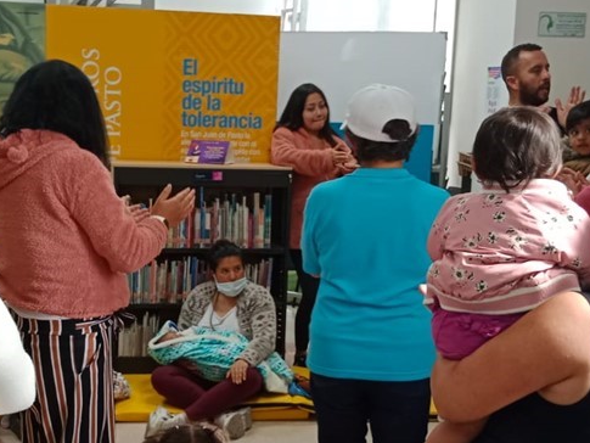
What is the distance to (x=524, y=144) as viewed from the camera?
1.72 m

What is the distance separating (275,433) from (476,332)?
2759mm

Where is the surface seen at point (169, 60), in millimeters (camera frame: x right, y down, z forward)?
(-659, -843, 4873)

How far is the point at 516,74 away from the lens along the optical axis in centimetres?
391

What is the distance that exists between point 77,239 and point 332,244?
65 cm

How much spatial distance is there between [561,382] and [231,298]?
3238 mm

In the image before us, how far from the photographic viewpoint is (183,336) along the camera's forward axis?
178 inches

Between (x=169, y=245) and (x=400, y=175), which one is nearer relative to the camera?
(x=400, y=175)

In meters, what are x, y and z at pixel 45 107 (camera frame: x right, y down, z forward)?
(-0.60, -0.27, 2.20)

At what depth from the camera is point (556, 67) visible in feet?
17.3

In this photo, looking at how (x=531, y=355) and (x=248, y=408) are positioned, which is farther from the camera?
(x=248, y=408)

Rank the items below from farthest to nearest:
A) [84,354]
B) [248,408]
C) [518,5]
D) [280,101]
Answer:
1. [280,101]
2. [518,5]
3. [248,408]
4. [84,354]

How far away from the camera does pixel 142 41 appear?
4.82 metres

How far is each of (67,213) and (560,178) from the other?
63.8 inches

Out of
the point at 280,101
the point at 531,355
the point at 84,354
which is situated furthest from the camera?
the point at 280,101

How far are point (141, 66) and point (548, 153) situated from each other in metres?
3.43

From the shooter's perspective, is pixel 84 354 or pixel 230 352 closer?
pixel 84 354

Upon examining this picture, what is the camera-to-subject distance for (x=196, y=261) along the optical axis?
5089 millimetres

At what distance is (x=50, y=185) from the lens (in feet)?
7.16

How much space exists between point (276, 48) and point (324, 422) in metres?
2.99

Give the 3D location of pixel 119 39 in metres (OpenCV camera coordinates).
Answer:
(-0.91, -0.94, 4.79)

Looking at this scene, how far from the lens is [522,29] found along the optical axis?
206 inches

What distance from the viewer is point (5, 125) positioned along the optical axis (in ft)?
7.38
